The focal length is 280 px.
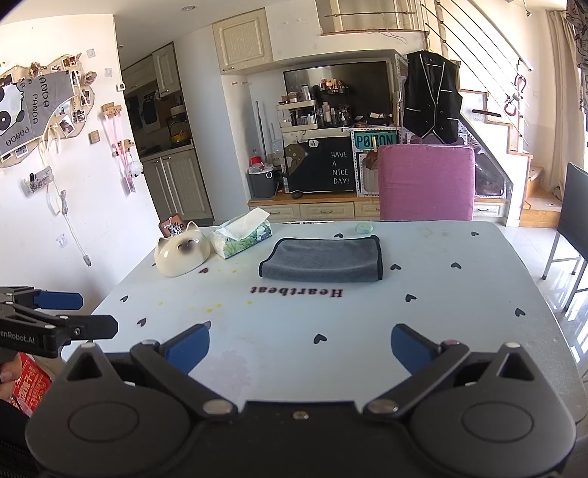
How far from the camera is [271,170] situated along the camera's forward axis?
8.353 feet

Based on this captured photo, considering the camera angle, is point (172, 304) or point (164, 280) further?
point (164, 280)

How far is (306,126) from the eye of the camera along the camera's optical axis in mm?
2233

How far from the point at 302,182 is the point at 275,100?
2.925 feet

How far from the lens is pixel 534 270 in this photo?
1498 mm

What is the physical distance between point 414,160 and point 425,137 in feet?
0.847

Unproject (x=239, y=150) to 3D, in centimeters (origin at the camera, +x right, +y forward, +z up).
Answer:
(-49.7, 247.1, 81.2)

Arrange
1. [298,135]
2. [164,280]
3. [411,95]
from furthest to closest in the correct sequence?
[298,135], [411,95], [164,280]

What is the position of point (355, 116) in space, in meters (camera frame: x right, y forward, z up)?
(0.552, 2.342, 1.117)

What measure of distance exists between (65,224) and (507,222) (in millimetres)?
3157

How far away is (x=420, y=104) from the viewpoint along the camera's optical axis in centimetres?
175.3

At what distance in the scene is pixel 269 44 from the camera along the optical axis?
181.7 centimetres

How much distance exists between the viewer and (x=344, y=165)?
7.527 feet

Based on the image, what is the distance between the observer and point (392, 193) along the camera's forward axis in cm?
196.1

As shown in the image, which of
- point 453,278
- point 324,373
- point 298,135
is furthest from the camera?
point 298,135

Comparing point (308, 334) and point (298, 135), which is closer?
point (308, 334)

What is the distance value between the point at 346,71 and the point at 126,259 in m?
2.287

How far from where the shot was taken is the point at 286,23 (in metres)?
1.694

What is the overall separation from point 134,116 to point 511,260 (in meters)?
3.890

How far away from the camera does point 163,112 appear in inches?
111.12

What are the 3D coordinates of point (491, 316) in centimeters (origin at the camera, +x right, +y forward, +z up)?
(39.6, 44.7, -15.1)

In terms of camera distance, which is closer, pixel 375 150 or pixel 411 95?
pixel 411 95

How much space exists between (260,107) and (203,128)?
2.059 feet
